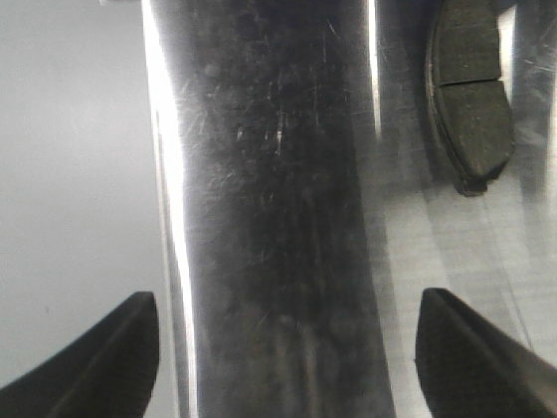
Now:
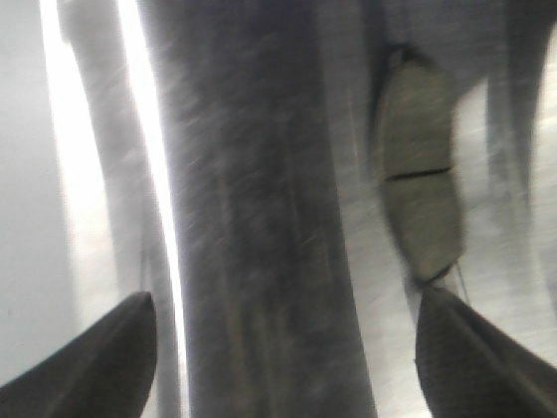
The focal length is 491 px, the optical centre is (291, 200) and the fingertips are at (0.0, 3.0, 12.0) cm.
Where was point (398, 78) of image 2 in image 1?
out of view
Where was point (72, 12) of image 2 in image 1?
out of view
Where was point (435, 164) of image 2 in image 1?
[483, 74]
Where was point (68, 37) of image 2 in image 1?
out of view
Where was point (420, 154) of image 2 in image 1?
[469, 64]
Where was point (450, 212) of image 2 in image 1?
[501, 115]
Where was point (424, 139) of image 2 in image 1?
[472, 52]
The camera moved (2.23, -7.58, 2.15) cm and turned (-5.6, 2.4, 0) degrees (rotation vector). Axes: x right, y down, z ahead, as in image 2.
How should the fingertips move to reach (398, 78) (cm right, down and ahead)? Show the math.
Match in image 1: out of view, so can't triangulate
Estimated depth ≈ 24.0 cm
Right of the camera = (x − centre x) × depth / focal length = (398 − 291) × 24.0 / 491 = 5.2 cm
Down from the camera = (y − centre y) × depth / focal length = (78 − 200) × 24.0 / 491 = -6.0 cm
Offset = (right, down, depth) − fingertips = (5.2, -6.0, 24.0) − (0.0, 3.0, 12.0) = (5.2, -9.0, 12.0) cm
Between the fingers? no
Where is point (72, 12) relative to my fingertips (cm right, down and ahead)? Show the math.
Match in image 1: out of view, so can't triangulate
Estimated depth ≈ 24.1 cm
Right of the camera = (x − centre x) × depth / focal length = (72 − 291) × 24.1 / 491 = -10.7 cm
Down from the camera = (y − centre y) × depth / focal length = (12 − 200) × 24.1 / 491 = -9.2 cm
Offset = (right, down, depth) − fingertips = (-10.7, -9.2, 24.1) − (0.0, 3.0, 12.0) = (-10.7, -12.2, 12.1) cm
Between the fingers? no
